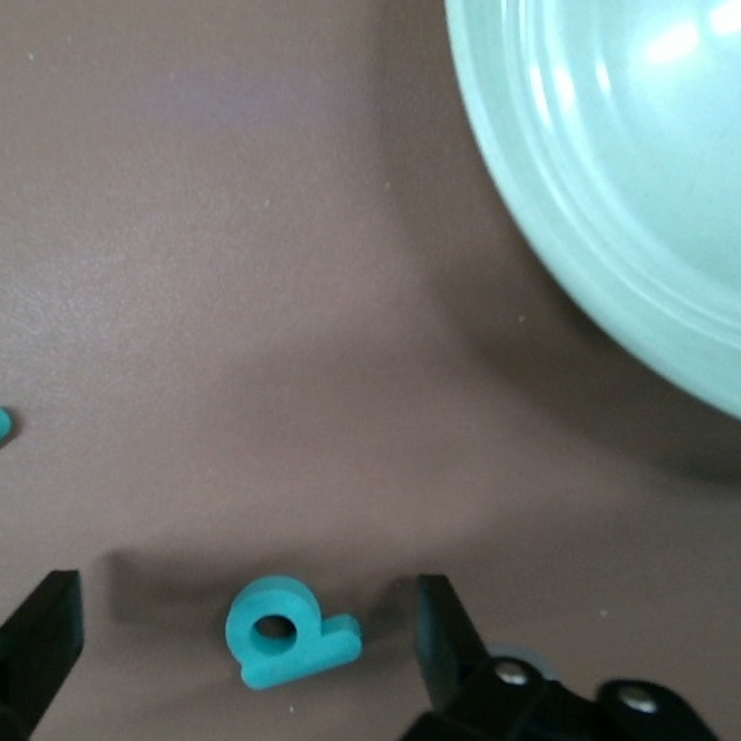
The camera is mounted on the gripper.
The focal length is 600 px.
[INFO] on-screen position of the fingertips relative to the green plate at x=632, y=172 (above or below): Below
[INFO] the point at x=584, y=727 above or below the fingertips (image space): Below
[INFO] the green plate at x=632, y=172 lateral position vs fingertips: Right: 3.4 inches
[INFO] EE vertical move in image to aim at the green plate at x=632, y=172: Up
